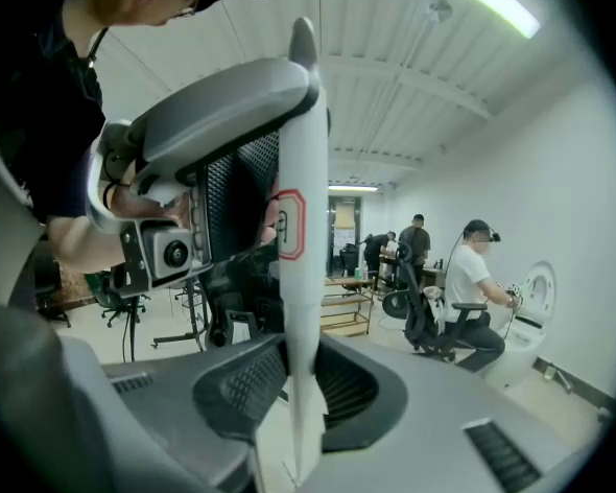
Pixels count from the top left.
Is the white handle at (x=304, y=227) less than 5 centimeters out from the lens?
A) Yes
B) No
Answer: B) No
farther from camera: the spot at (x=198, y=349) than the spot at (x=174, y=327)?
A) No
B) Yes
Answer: A) No
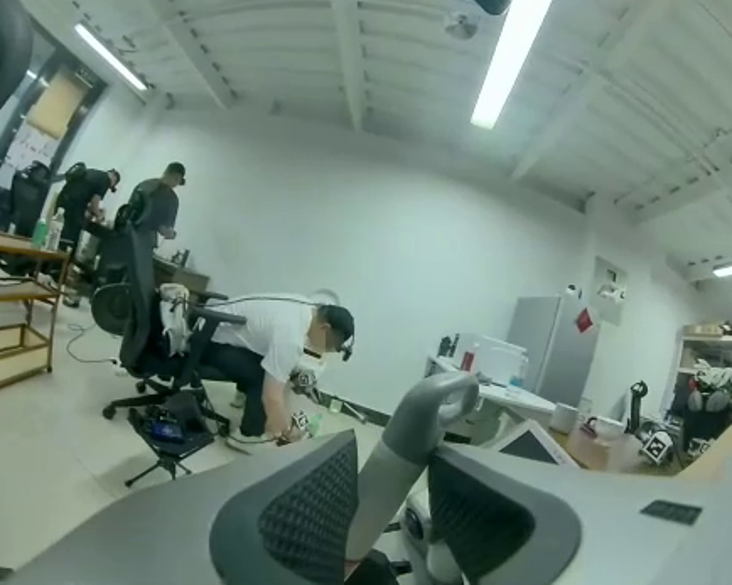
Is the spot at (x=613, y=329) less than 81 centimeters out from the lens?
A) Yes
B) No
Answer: B) No
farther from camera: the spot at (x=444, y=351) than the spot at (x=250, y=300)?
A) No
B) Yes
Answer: B) Yes
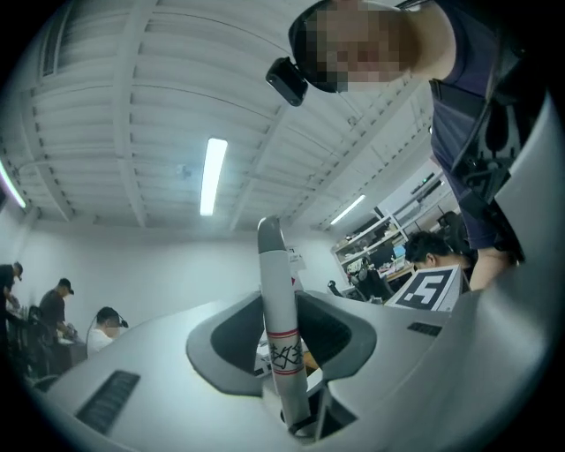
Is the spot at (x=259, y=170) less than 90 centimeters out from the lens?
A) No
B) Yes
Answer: A) No
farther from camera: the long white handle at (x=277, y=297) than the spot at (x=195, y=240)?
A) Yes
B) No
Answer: B) No
